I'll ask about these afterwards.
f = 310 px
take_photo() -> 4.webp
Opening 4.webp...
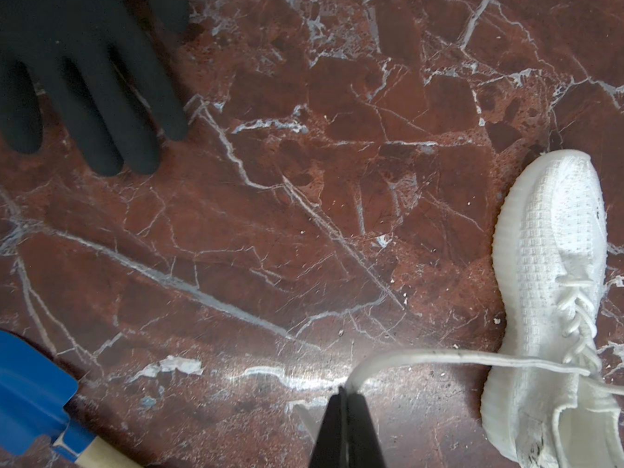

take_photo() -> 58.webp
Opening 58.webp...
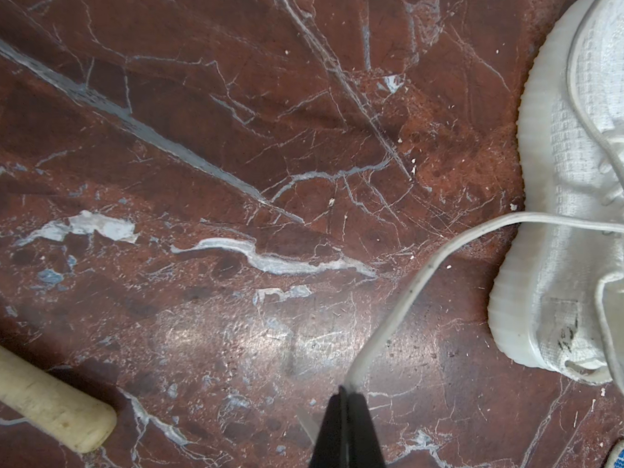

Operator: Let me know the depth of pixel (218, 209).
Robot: Pixel (218, 209) is at a depth of 19 cm.
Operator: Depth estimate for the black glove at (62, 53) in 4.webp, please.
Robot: The black glove at (62, 53) in 4.webp appears at a camera distance of 21 cm.
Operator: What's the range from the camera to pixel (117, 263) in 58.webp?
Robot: Looking through the camera, pixel (117, 263) in 58.webp is about 19 cm away.
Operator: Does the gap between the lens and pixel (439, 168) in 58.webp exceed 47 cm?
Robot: No
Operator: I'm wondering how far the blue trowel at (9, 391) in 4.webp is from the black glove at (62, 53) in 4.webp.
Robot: The distance of the black glove at (62, 53) in 4.webp from the blue trowel at (9, 391) in 4.webp is about 22 cm.
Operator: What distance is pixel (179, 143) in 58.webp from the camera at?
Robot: In camera coordinates, pixel (179, 143) in 58.webp has a depth of 18 cm.
